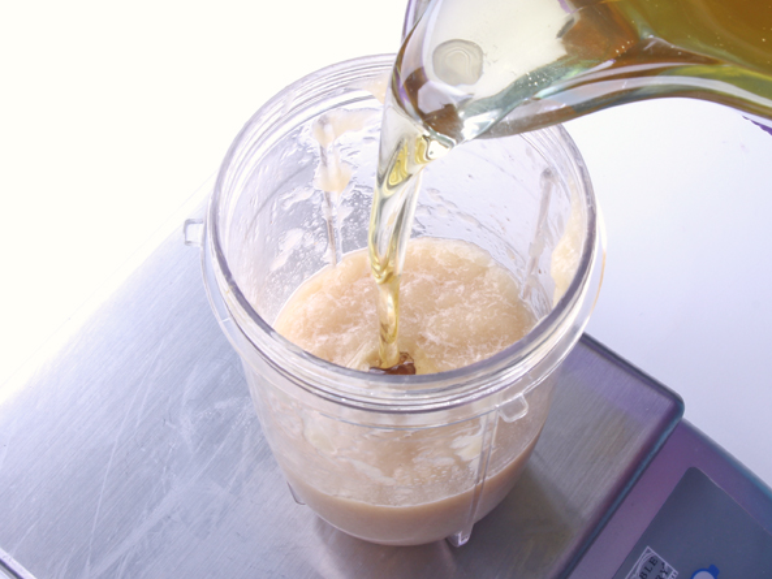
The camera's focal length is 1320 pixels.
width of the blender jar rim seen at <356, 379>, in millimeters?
Roughly 88 mm.
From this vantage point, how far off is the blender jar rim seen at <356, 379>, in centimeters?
Roughly 29.7 cm.
